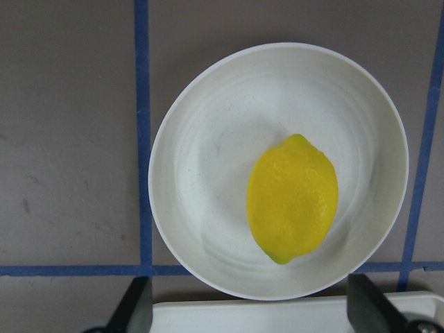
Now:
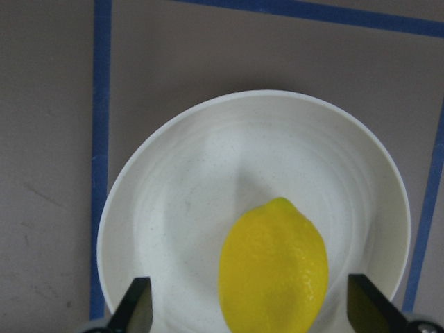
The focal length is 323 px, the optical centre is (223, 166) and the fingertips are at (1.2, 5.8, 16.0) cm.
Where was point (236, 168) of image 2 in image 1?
[257, 115]
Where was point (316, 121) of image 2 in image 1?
[323, 69]
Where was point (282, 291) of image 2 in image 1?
[301, 203]
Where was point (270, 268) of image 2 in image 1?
[290, 186]
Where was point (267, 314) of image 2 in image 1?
[289, 224]
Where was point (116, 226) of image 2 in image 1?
[162, 166]
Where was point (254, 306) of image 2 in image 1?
[279, 217]
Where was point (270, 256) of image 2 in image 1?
[290, 176]
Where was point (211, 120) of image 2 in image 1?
[234, 73]
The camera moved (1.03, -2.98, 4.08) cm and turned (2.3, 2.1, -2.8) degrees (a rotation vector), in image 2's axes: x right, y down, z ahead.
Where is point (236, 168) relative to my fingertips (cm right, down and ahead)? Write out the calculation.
In image 1: (257, 115)
Lens distortion: small
Without the rotation = (257, 115) rotated by (-2.3, -2.1, 2.8) degrees = (247, 130)
Disparity in y = 130 − 168 = -38 px
Pixels from centre = 130 − 166 = -36 px
Depth = (focal length × move down − pixels from centre × move ahead) ÷ disparity = (323 × (-2.98) − (-36) × 4.08) ÷ (-38) = (-962.54 − (-146.88)) ÷ (-38) = -815.66 ÷ (-38) = 21.5 cm
Right of the camera = (x − centre x) × depth ÷ focal length = (236 − 223) × 21.5 ÷ 323 = 0.9 cm
Down from the camera = (y − centre y) × depth ÷ focal length = (168 − 166) × 21.5 ÷ 323 = 0.1 cm
From the fingertips = (right, down, depth) − fingertips = (0.9, 0.1, 21.5) − (1.2, 5.8, 16.0) = (-0.3, -5.7, 5.5) cm
Between the fingers? no
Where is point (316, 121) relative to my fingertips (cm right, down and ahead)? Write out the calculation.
In image 1: (323, 69)
Lens distortion: small
Without the rotation = (323, 69) rotated by (-2.3, -2.1, 2.8) degrees = (313, 89)
Disparity in y = 89 − 121 = -32 px
Pixels from centre = 89 − 166 = -77 px
Depth = (focal length × move down − pixels from centre × move ahead) ÷ disparity = (323 × (-2.98) − (-77) × 4.08) ÷ (-32) = (-962.54 − (-314.16)) ÷ (-32) = -648.38 ÷ (-32) = 20.3 cm
Right of the camera = (x − centre x) × depth ÷ focal length = (316 − 223) × 20.3 ÷ 323 = 5.8 cm
Down from the camera = (y − centre y) × depth ÷ focal length = (121 − 166) × 20.3 ÷ 323 = -2.8 cm
From the fingertips = (right, down, depth) − fingertips = (5.8, -2.8, 20.3) − (1.2, 5.8, 16.0) = (4.6, -8.6, 4.3) cm
Between the fingers? no
